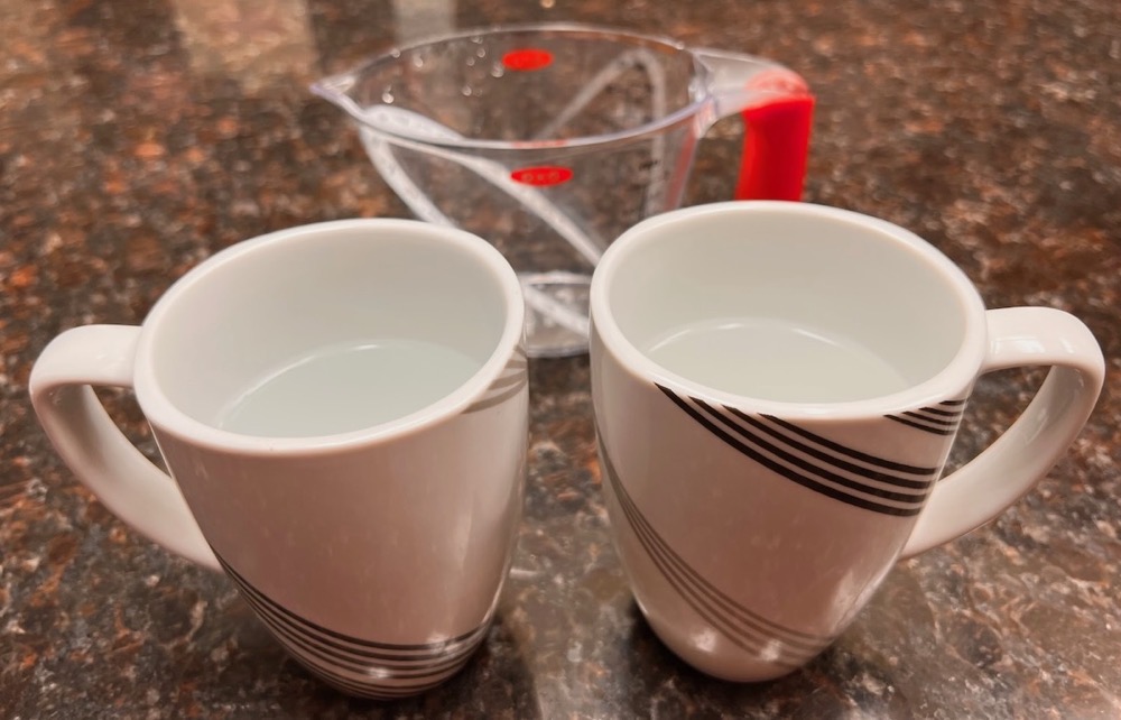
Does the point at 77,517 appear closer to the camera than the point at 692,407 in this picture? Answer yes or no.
No
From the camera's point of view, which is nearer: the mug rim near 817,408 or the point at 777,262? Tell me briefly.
The mug rim near 817,408 is nearer.
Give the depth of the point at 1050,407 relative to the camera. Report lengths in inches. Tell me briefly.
Roughly 12.4 inches from the viewpoint.
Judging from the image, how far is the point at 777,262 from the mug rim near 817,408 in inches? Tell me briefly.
Roughly 3.2 inches.
